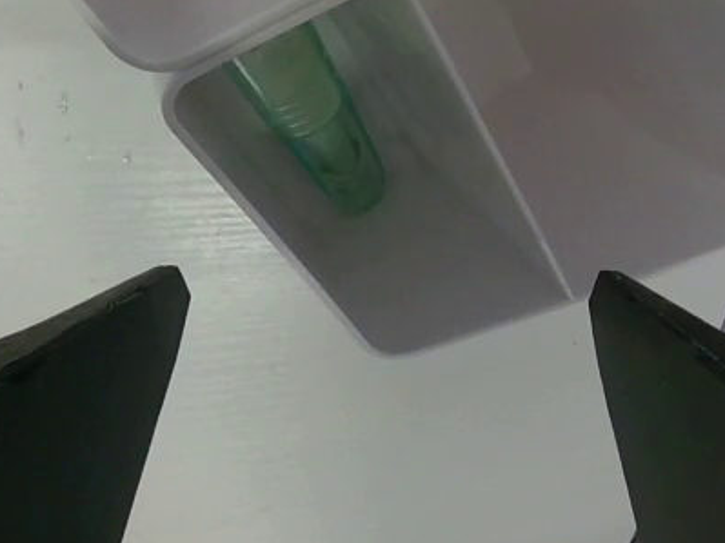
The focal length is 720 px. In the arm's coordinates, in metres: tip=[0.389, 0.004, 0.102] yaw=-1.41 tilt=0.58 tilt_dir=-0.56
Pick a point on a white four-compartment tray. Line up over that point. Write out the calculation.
White four-compartment tray: pixel (644, 28)
Going straight down, the gripper lands at: (294, 161)
Offset right in the image ≈ 0.068 m
Offset up in the image ≈ 0.047 m
Image right, in the arm's axes = (cos(yaw), sin(yaw)) = (cos(-1.41), sin(-1.41)) = (0.160, -0.987)
Image up, in the arm's axes = (-sin(yaw), cos(yaw)) = (0.987, 0.160)
Move = offset right * image right + offset up * image up = 0.068 * (0.160, -0.987) + 0.047 * (0.987, 0.160) = (0.057, -0.060) m
Goal = tip + move = (0.389, 0.004) + (0.057, -0.060) = (0.446, -0.056) m
Length of the move = sqrt(0.057^2 + (-0.060)^2) = 0.083 m
Lined up before moving (within 0.02 m)? 0.083 >= 0.02, so no
